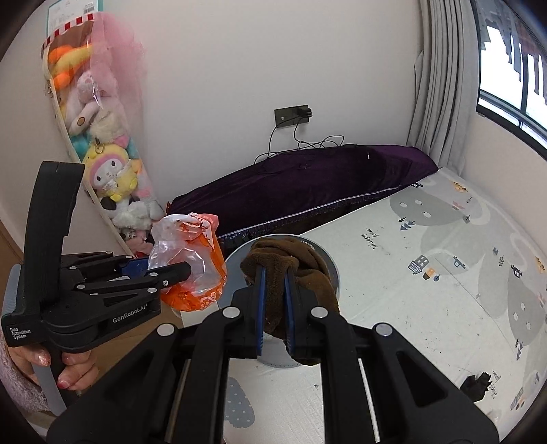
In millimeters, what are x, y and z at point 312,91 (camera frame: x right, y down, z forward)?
(179, -591, 829)

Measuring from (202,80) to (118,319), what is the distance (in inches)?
32.86

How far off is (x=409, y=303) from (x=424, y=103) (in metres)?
1.260

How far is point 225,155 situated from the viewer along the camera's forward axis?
869mm

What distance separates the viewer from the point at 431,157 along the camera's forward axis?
3.598 feet

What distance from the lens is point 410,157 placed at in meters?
0.970

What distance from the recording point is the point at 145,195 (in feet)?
2.108

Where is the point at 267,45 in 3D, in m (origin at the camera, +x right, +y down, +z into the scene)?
(-0.024, -0.708, 0.642)

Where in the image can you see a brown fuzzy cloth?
(312, 283)

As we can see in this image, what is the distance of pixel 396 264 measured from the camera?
2.071 ft

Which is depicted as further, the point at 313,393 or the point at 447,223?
the point at 447,223

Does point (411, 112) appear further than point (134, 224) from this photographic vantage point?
Yes

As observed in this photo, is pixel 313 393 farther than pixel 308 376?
No

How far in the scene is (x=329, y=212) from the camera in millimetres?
890

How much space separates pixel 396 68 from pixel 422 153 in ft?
1.935

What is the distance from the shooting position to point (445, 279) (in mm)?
535

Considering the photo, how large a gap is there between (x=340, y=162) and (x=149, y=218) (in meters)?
0.814

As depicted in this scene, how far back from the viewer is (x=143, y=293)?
0.358 feet
